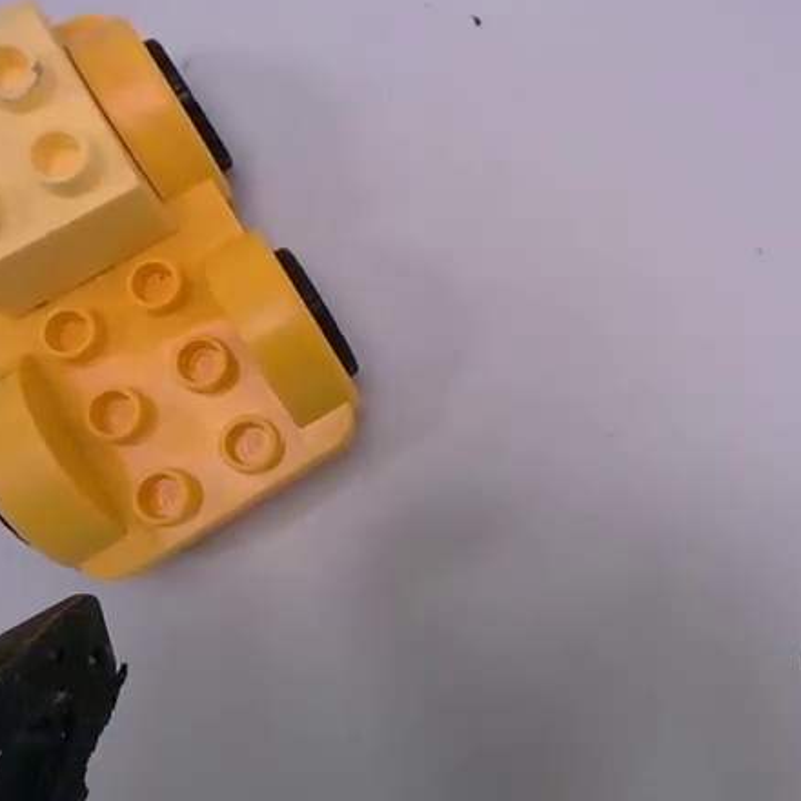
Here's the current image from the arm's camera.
(1) I need to point straight at the paler studded block at <6, 146>. How much left/right, how much up/down in cm?
Solution: left: 6.9 centimetres / up: 5.7 centimetres
